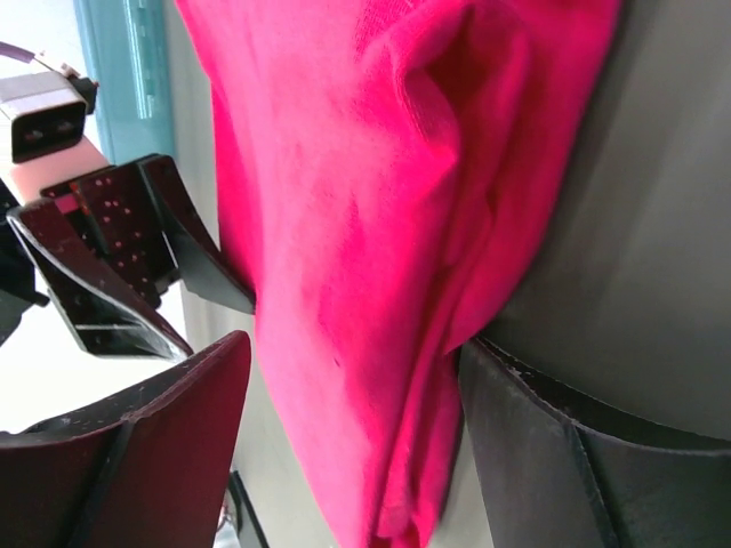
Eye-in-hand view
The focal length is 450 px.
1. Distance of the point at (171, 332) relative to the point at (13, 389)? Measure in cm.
78.8
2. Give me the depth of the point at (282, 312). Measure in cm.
18.5
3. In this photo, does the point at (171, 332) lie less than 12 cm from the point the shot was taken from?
No.
